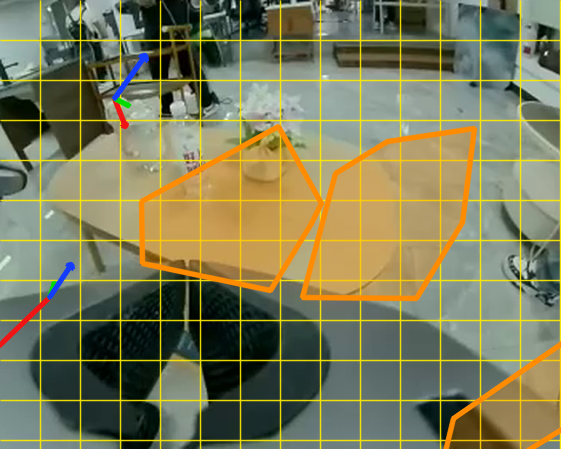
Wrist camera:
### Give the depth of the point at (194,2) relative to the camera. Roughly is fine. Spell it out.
One hundred seven centimetres.

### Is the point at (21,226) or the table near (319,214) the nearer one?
The table near (319,214).

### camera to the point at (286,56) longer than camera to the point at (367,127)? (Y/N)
Y.

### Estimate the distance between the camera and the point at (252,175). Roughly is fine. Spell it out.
Fifty-seven centimetres.

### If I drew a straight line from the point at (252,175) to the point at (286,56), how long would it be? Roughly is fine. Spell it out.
Three hundred twenty-seven centimetres.

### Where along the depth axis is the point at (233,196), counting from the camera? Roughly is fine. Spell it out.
Fifty-four centimetres.

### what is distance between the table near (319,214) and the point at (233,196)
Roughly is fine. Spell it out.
Nineteen centimetres.

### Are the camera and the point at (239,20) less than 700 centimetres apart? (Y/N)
Y.

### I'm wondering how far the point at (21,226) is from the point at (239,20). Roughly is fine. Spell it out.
Four hundred five centimetres.

